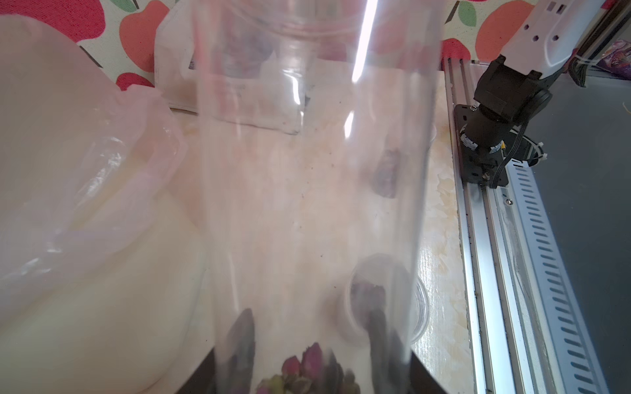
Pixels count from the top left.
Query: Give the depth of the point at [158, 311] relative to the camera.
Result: ~8 in
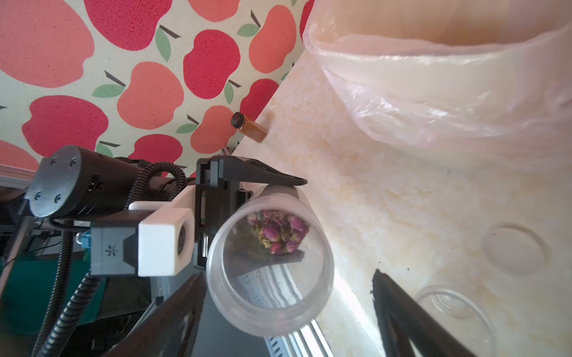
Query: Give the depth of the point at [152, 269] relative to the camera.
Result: ~4 in
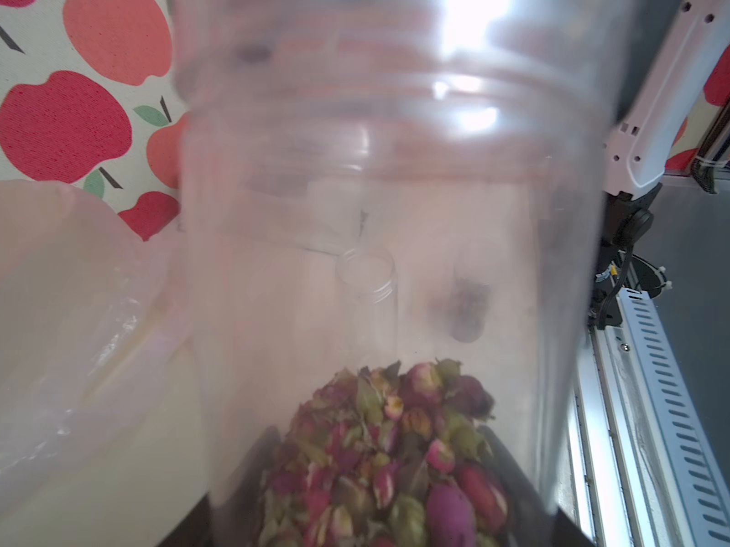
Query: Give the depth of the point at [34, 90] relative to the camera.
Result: ~18 in
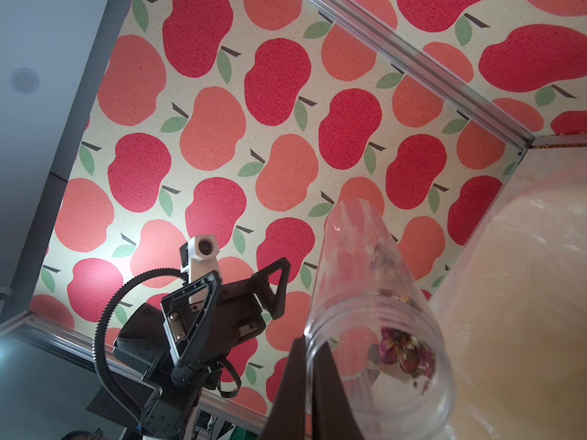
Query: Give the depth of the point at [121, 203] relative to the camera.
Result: ~26 in
